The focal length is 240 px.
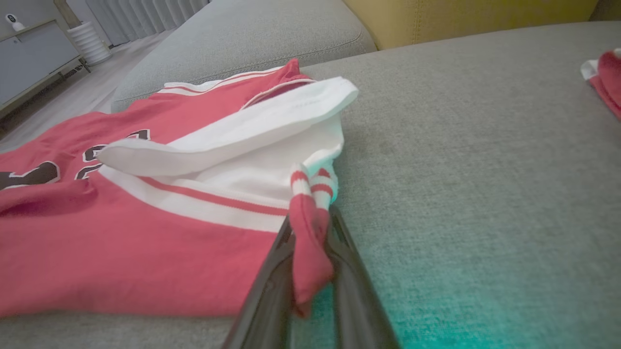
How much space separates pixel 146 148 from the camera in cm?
11.7

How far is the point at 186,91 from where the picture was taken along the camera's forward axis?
0.774 feet

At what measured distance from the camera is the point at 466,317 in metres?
0.074

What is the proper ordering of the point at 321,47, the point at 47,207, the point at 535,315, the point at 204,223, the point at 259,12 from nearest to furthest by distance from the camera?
the point at 535,315
the point at 204,223
the point at 47,207
the point at 321,47
the point at 259,12

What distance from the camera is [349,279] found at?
0.216 feet

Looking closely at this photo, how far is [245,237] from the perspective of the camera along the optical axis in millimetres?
101

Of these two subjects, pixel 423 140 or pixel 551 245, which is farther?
pixel 423 140

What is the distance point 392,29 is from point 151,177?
442 millimetres

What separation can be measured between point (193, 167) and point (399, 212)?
0.104 m

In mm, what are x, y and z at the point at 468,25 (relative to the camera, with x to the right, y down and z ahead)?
(224, -239, 328)

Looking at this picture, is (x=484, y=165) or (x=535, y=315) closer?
(x=535, y=315)

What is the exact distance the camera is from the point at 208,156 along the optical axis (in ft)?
0.403

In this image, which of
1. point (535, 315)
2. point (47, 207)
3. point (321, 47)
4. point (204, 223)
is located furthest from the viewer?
point (321, 47)

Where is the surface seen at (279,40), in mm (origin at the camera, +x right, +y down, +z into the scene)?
(-57, -276, 425)

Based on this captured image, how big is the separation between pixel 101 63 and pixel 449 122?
363.9 cm

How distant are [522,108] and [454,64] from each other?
0.076 m

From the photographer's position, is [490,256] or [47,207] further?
[47,207]

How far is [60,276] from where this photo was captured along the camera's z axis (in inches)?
3.93

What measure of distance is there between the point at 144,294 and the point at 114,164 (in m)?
0.070

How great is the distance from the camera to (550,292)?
2.91 inches

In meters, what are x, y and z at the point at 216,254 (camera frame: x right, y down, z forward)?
(-0.039, 0.025, 0.098)

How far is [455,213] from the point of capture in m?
0.097

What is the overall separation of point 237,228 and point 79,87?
9.454 ft
